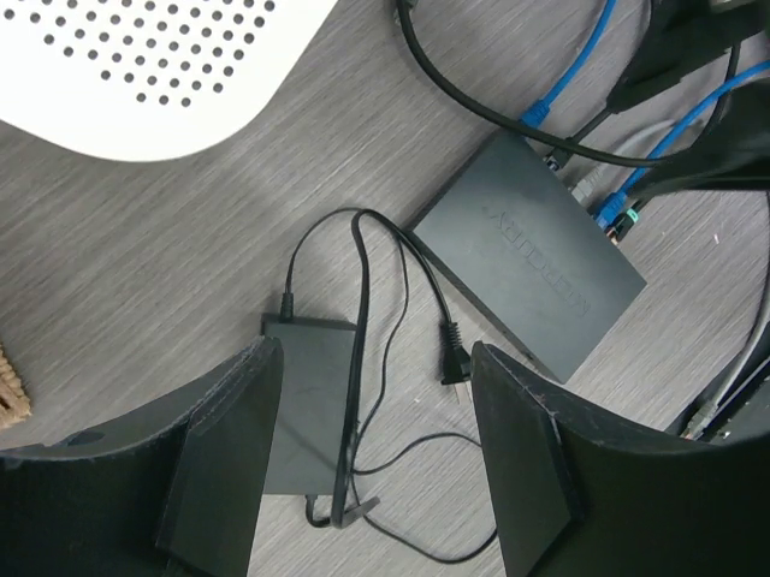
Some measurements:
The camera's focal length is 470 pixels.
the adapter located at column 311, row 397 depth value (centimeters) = 28.0
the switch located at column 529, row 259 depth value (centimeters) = 32.2
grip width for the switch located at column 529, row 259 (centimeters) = 10.1
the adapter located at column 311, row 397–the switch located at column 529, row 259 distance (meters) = 0.171
